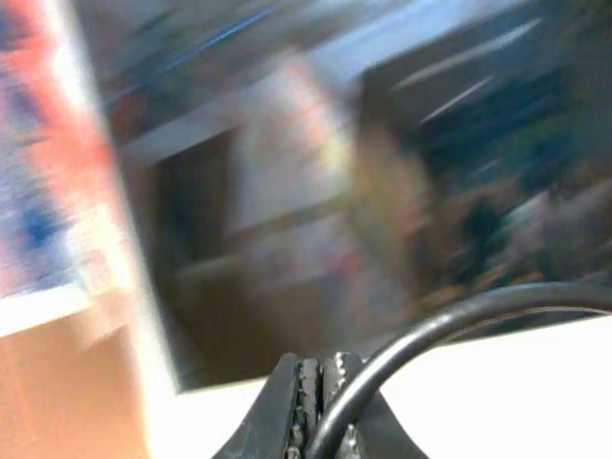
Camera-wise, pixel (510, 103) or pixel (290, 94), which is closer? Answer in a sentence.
It looks like pixel (510, 103) is nearer.
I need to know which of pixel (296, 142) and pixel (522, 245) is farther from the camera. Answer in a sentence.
It's pixel (296, 142).
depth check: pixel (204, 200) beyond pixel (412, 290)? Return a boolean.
true
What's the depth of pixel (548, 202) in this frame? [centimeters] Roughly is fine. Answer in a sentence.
Its depth is about 55 centimetres.
